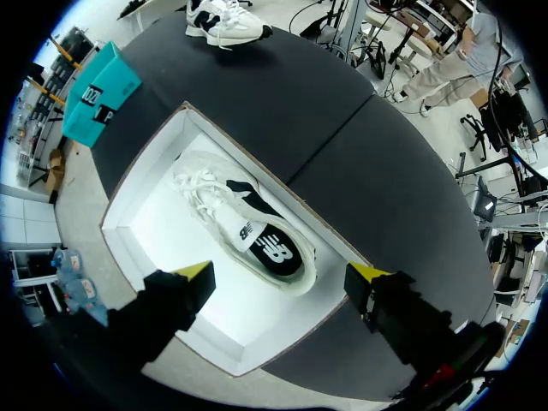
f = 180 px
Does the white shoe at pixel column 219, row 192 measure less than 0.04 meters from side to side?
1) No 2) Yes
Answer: 1
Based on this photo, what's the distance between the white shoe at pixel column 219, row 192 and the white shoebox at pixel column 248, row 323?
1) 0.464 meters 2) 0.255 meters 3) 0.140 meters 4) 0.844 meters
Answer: 2
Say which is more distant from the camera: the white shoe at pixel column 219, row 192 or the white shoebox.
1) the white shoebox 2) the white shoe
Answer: 1
